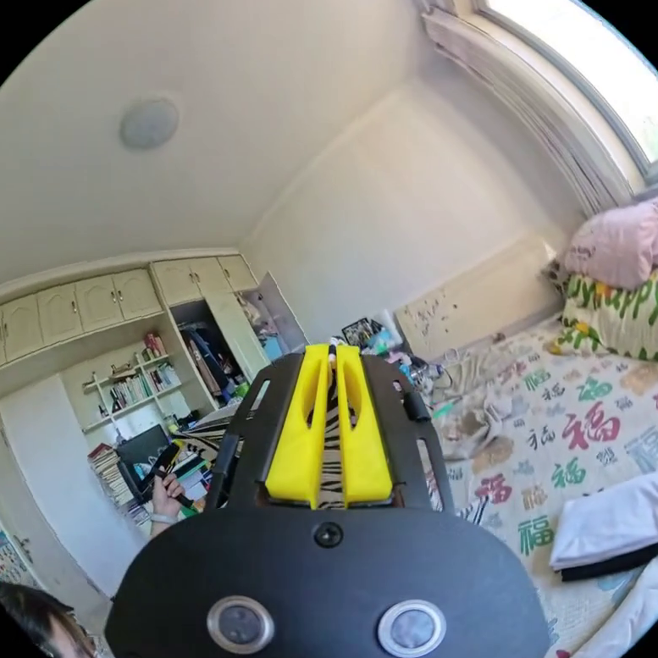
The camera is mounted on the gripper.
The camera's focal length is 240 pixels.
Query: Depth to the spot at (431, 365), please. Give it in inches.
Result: 69.6 in
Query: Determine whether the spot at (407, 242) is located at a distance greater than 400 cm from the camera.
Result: no
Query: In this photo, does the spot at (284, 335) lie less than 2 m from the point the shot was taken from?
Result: no
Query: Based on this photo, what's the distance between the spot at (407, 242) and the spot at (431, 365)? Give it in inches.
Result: 42.4 in
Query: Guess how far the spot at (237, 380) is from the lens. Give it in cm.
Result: 242.5 cm
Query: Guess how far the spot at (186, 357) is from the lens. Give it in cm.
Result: 204.2 cm
